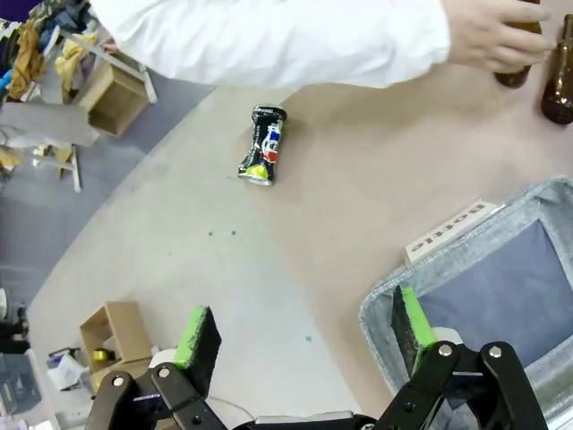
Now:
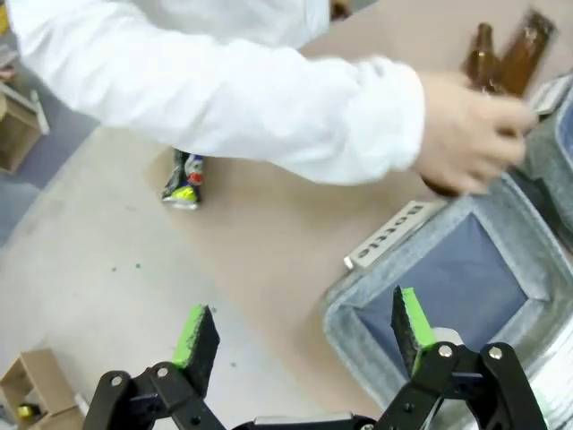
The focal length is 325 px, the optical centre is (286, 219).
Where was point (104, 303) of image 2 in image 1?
[195, 264]
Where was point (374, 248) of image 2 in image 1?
[427, 243]
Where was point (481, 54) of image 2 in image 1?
[565, 47]
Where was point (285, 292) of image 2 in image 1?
[341, 273]
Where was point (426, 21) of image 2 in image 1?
hidden
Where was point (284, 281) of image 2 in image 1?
[342, 263]
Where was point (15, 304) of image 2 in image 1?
[109, 256]
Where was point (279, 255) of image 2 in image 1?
[341, 237]
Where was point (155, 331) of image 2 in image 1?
[239, 297]
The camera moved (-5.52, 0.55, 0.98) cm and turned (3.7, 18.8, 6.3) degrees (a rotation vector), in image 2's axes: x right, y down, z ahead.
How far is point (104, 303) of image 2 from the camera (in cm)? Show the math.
Same point in image 1: (195, 264)
Lens distortion: too large to triangulate
Estimated depth ≈ 138.4 cm
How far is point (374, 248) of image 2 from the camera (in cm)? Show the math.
Same point in image 1: (427, 243)
Lens distortion: too large to triangulate
Estimated depth ≈ 36.1 cm
